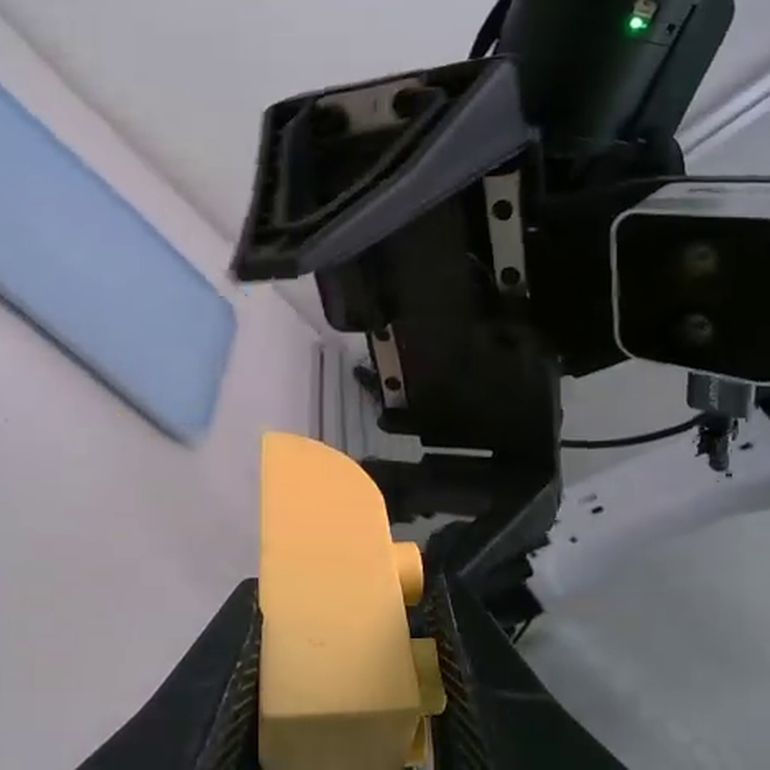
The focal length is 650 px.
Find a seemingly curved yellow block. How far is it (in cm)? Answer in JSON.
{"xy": [347, 691], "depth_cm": 7.4}
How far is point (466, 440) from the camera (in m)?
0.214
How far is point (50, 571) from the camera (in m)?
0.389
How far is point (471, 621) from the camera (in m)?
0.076
